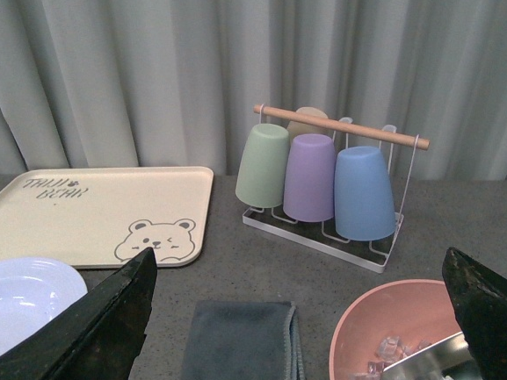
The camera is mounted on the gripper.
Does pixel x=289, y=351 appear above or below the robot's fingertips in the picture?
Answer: Below
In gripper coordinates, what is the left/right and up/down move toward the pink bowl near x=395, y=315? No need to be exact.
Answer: Right 5 inches, down 9 inches
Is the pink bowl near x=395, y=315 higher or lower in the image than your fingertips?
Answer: Lower
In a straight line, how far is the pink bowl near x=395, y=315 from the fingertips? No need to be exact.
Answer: Approx. 11 inches
